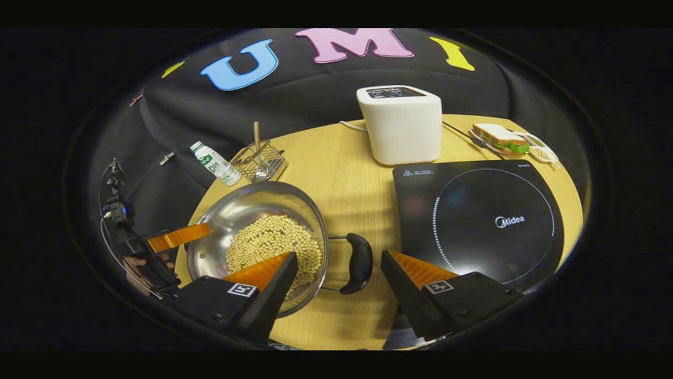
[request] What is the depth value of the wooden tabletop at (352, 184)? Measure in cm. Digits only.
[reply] 28.7
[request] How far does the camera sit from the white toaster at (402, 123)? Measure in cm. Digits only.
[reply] 20.0
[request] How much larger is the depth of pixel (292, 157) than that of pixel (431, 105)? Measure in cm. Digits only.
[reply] 26.5
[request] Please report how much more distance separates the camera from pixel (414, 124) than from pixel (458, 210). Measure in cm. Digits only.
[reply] 4.6
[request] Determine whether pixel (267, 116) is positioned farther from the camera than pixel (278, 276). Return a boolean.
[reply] true
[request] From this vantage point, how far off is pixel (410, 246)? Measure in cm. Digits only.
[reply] 15.0
